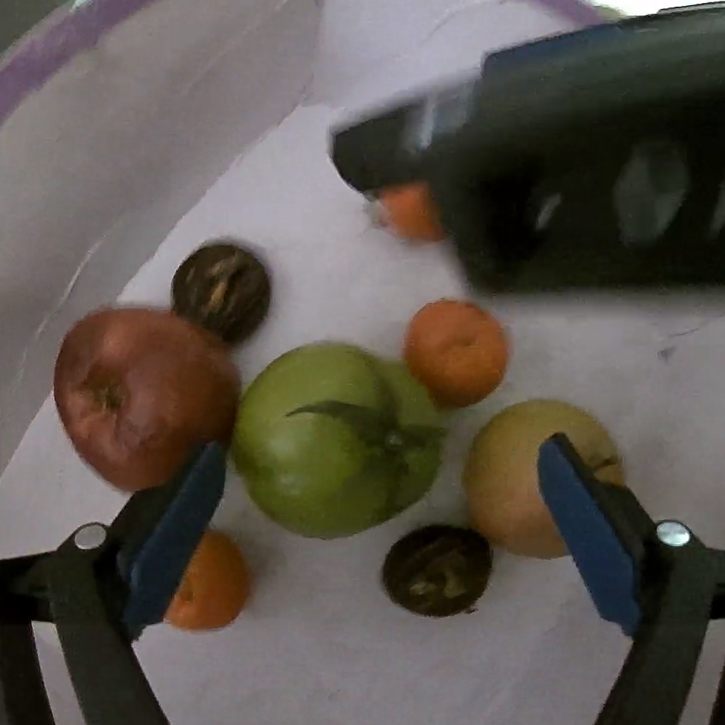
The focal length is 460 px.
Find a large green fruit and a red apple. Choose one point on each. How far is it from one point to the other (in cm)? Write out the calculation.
Large green fruit: pixel (337, 438), depth ~ 12.1 cm
Red apple: pixel (147, 385), depth ~ 12.2 cm
Difference across the image ~ 5.9 cm
Depth difference = 12.2 - 12.1 = 0.1 cm
Total distance = sqrt(difference across the image**2 + depth difference**2) = sqrt(5.9**2 + 0.1**2) = 5.9 cm
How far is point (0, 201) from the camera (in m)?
0.094
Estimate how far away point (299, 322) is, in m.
0.192
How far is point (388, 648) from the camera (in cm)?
15.7
